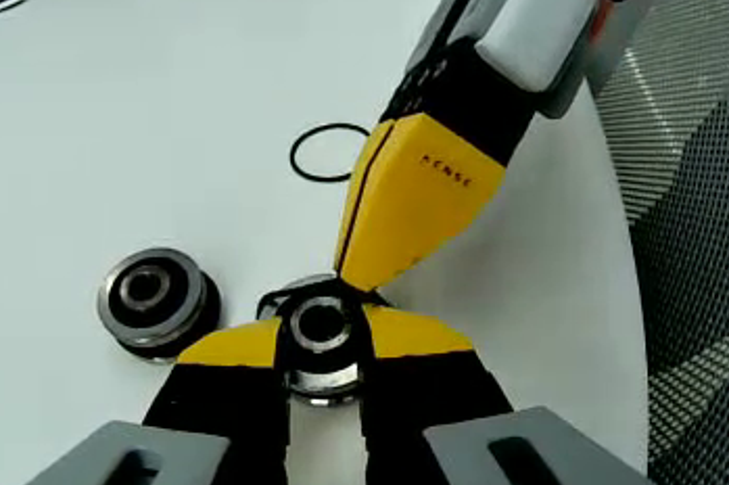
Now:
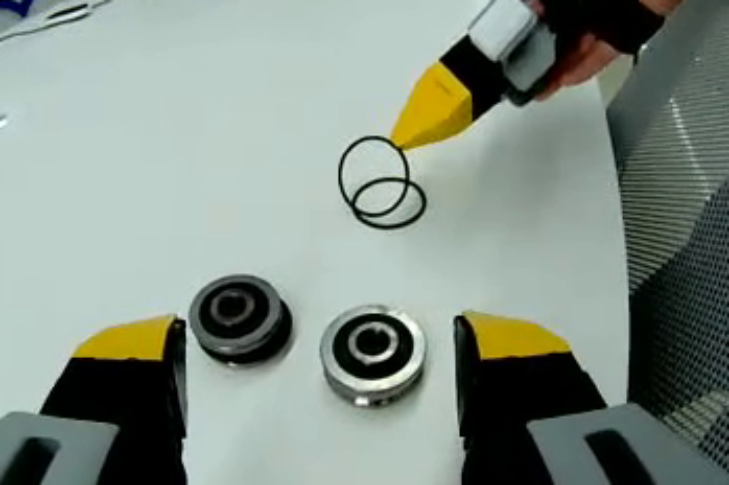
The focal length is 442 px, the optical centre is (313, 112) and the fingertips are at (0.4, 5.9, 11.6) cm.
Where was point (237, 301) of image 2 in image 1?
[150, 280]
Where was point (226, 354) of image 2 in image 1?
[145, 347]
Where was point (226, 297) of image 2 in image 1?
[138, 276]
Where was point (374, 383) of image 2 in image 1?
[329, 377]
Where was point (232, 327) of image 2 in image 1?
[146, 312]
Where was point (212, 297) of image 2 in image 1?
[122, 277]
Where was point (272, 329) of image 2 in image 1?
[193, 313]
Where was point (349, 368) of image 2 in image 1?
[298, 360]
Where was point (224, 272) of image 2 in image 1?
[143, 247]
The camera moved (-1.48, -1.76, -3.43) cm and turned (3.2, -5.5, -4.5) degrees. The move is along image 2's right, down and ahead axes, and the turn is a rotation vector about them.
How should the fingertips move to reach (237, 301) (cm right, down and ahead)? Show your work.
Same point in image 1: (150, 280)
Lens distortion: too large to triangulate
Estimated depth ~ 17.8 cm
Right of the camera ~ -3.3 cm
Down from the camera ~ 8.2 cm
From the fingertips = (right, down, depth) - fingertips = (-3.3, 8.2, 17.8) - (0.4, 5.9, 11.6) = (-3.7, 2.3, 6.2) cm
Would closing now pinch that exact spot? no
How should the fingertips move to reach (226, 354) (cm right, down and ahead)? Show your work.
Same point in image 1: (145, 347)
Lens distortion: too large to triangulate
Estimated depth ~ 15.8 cm
Right of the camera ~ -3.5 cm
Down from the camera ~ 9.8 cm
From the fingertips = (right, down, depth) - fingertips = (-3.5, 9.8, 15.8) - (0.4, 5.9, 11.6) = (-3.9, 3.9, 4.2) cm
Would closing now pinch that exact spot? no
